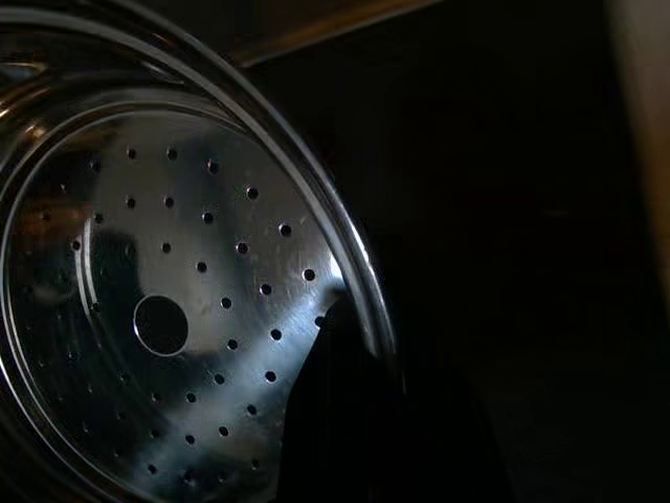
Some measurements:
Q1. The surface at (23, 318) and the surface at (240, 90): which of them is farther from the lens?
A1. That's the surface at (23, 318).

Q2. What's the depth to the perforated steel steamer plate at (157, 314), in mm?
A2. Around 174 mm.

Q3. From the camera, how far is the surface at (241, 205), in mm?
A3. Close to 155 mm.

